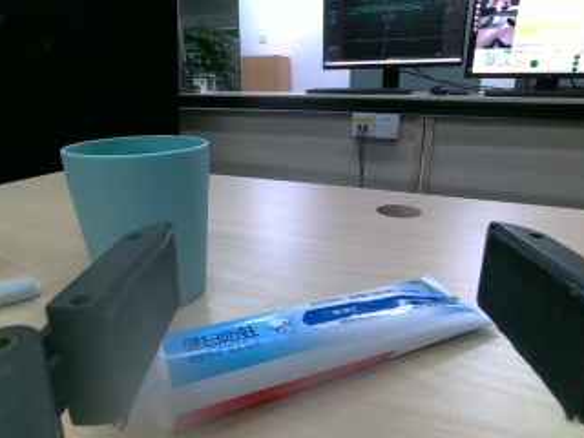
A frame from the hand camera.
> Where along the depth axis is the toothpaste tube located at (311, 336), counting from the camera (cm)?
Somewhere near 17.9 cm.
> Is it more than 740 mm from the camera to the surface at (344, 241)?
no
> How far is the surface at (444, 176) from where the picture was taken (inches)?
Its depth is about 56.7 in.
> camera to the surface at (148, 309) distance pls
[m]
It's roughly 0.079 m from the lens.
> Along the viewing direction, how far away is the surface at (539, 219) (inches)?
I'd estimate 16.4 in.
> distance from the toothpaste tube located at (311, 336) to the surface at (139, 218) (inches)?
It comes to 4.5 in.
